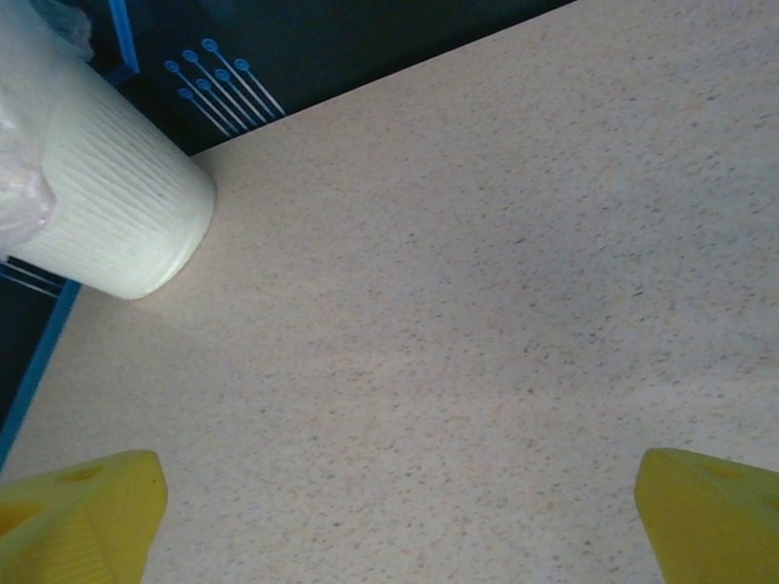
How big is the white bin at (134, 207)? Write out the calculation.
Physical size ≈ 20.1 cm
Edge pixels: (43, 160), (210, 216)
Size in the image = sqrt((210 - 43)^2 + (216 - 160)^2) = 176 px
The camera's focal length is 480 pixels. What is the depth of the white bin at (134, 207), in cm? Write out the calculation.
Distance from the camera = focal length * physical size / size in the image = 480 * 20.1 / 176 = 54.8 cm
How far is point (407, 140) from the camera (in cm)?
52.4
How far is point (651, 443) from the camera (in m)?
0.290
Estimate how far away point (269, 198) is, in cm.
60.5
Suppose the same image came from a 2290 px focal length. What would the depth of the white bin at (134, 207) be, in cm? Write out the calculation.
Distance from the camera = focal length * physical size / size in the image = 2290 * 20.1 / 176 = 261.5 cm
